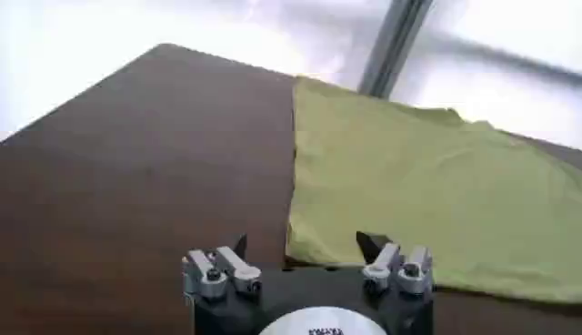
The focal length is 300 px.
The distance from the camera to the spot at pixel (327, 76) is 65cm.
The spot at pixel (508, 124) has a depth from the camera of 71cm.
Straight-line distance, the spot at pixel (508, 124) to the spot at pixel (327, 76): 45cm.
